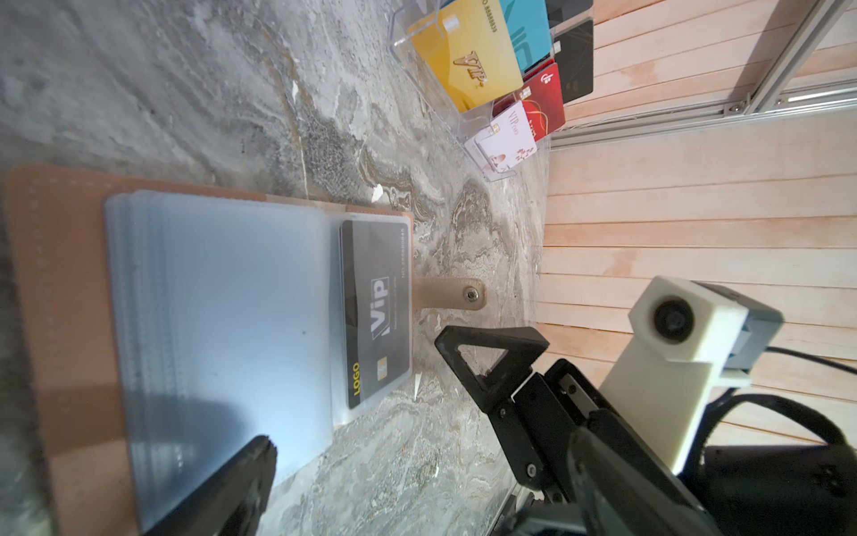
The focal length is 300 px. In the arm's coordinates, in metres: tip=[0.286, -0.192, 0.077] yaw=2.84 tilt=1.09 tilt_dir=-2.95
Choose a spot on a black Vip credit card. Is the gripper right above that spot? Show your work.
Black Vip credit card: at (376, 242)
Where the gripper would land: (299, 409)
Offset right in the image ≈ 0.047 m
Offset up in the image ≈ 0.065 m
Image right, in the arm's axes = (cos(yaw), sin(yaw)) = (cos(2.84), sin(2.84)) = (-0.955, 0.297)
Image up, in the arm's axes = (-sin(yaw), cos(yaw)) = (-0.297, -0.955)
Move = offset right × image right + offset up × image up = 0.047 × (-0.955, 0.297) + 0.065 × (-0.297, -0.955) = (-0.064, -0.048) m
New position = tip + move = (0.286, -0.192) + (-0.064, -0.048) = (0.222, -0.240) m
Length of the move = √((-0.064)² + (-0.048)²) = 0.080 m
Lined up (within 0.02 m)? 0.080 ≥ 0.02, so no
